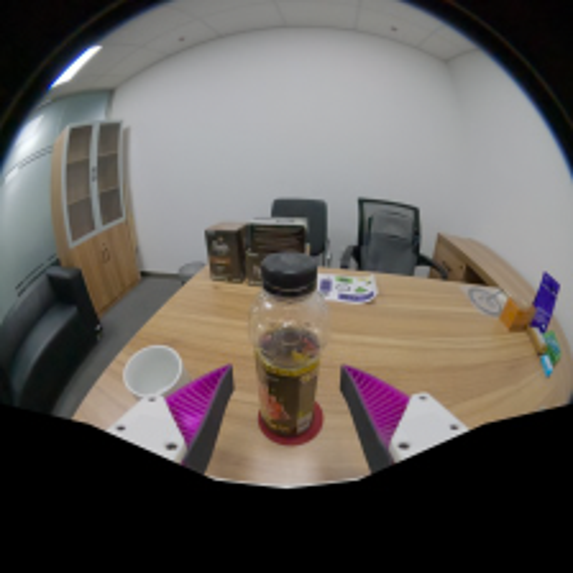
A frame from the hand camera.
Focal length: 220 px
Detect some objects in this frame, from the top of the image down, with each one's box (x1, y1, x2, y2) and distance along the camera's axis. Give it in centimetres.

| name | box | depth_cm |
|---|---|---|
| black mesh office chair | [340, 197, 448, 279] | 116.9 |
| black mesh office chair | [271, 197, 330, 266] | 142.0 |
| brown box | [205, 223, 246, 284] | 55.6 |
| wooden cabinet | [430, 233, 489, 284] | 111.2 |
| brown box | [246, 251, 269, 286] | 55.5 |
| plastic bottle | [251, 253, 330, 437] | 15.3 |
| white bowl | [123, 345, 189, 396] | 25.9 |
| red round coaster | [258, 402, 322, 445] | 25.8 |

